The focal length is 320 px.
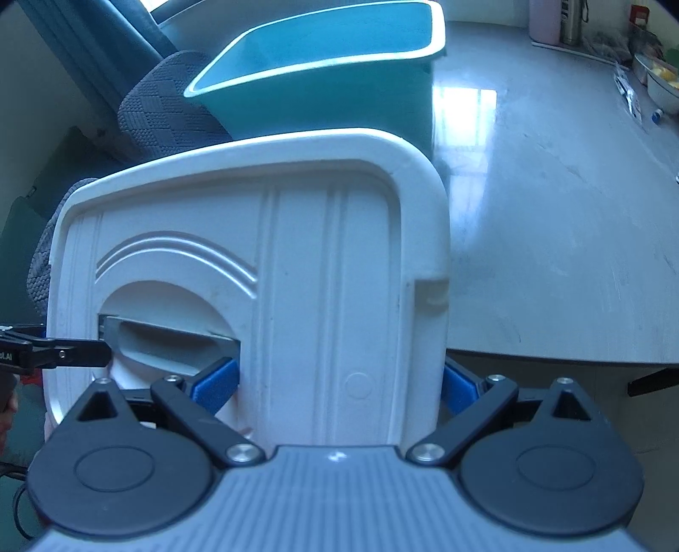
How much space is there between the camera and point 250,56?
0.40 meters

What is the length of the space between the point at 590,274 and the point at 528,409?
0.952 ft

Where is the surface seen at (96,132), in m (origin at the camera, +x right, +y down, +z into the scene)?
(-0.967, -0.609, 0.872)

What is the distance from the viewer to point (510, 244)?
30.1 cm

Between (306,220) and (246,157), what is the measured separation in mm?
39

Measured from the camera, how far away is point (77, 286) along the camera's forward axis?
162mm

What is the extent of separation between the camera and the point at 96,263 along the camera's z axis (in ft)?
0.51

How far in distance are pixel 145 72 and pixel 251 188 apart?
105.7cm

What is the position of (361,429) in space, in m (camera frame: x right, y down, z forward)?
(0.009, 0.054, 0.110)

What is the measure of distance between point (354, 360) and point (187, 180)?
112 mm

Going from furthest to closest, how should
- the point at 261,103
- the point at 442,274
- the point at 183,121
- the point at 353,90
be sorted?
the point at 183,121 → the point at 261,103 → the point at 353,90 → the point at 442,274

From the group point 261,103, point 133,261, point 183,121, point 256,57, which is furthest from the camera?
point 183,121

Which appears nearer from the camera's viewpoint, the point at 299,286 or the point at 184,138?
the point at 299,286

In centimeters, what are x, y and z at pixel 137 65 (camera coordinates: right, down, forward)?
(-64.8, -71.0, 67.8)

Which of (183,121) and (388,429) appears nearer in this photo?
(388,429)

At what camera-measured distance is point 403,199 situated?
10.7cm

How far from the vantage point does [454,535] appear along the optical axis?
33 mm

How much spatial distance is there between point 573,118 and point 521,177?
0.20 metres

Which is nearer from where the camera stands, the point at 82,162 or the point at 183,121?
the point at 183,121

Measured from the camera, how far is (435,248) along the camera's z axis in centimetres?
10.3

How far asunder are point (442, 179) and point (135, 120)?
784 millimetres

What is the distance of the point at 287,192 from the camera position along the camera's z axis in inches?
4.87

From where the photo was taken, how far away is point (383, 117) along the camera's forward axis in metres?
0.30
